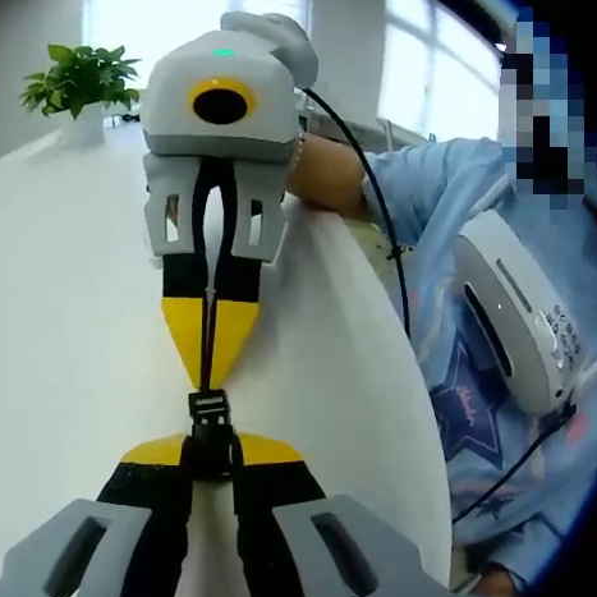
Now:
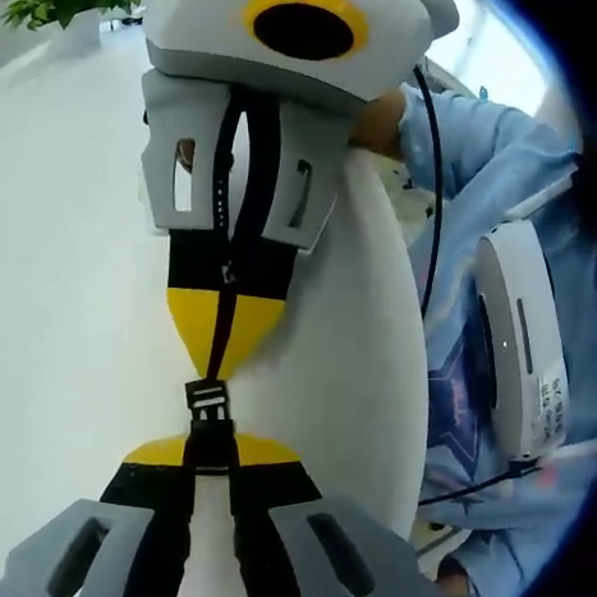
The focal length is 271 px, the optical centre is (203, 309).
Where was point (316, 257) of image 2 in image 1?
[290, 291]
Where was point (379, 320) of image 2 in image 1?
[357, 336]
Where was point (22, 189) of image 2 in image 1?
[36, 243]
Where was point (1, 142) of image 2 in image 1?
[16, 205]
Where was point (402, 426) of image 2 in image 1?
[401, 424]
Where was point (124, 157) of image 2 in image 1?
[127, 224]
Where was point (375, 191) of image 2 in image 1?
[341, 239]
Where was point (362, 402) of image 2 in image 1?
[355, 404]
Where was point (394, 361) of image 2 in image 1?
[379, 367]
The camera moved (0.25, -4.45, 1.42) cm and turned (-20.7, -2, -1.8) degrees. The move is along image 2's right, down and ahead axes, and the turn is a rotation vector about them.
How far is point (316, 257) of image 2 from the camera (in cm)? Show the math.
Match in image 1: (290, 291)
Lens distortion: too large to triangulate
Depth by eye ≈ 15.9 cm
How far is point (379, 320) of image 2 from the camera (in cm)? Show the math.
Match in image 1: (357, 336)
Lens distortion: too large to triangulate
Depth by eye ≈ 14.6 cm
